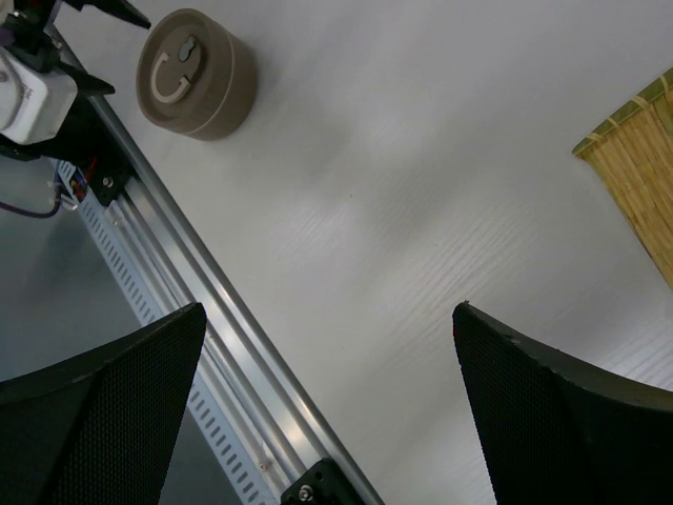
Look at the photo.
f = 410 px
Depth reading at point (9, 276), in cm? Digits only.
66.9

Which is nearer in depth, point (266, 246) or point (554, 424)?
point (554, 424)

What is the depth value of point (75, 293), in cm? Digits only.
56.9

